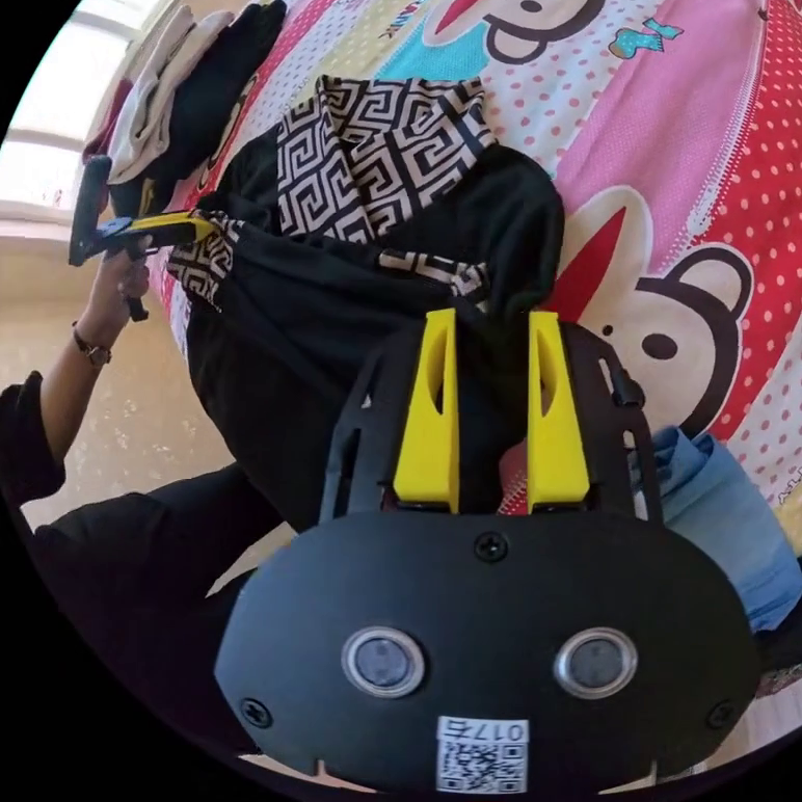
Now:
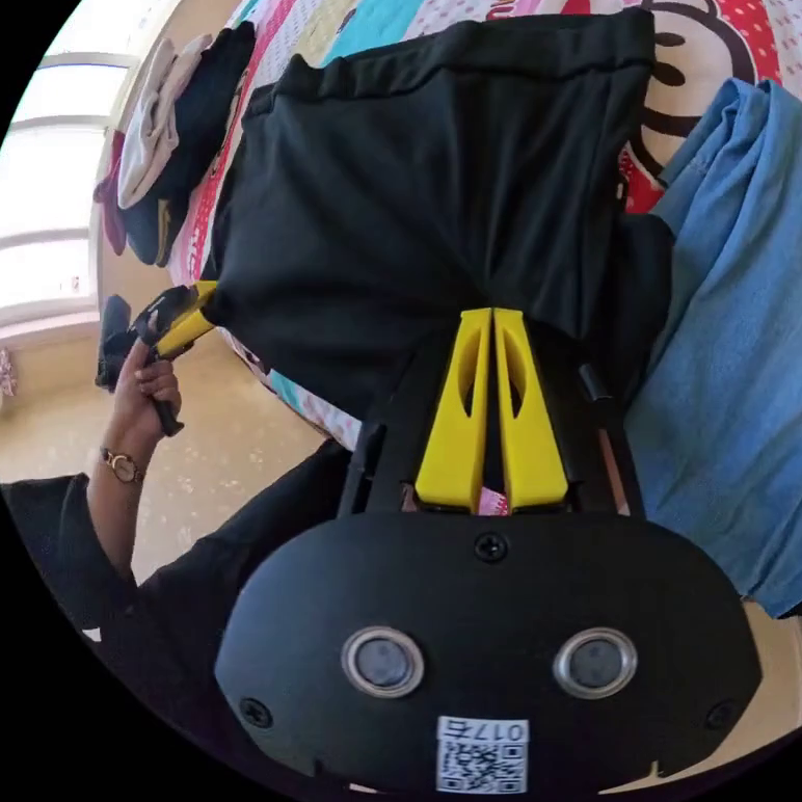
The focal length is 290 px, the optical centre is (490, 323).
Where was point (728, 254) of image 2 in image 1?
hidden
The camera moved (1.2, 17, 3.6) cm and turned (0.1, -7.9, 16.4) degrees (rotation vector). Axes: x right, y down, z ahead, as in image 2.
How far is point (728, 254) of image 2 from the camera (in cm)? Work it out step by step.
In image 1: hidden, so can't triangulate
Depth ≈ 10.8 cm
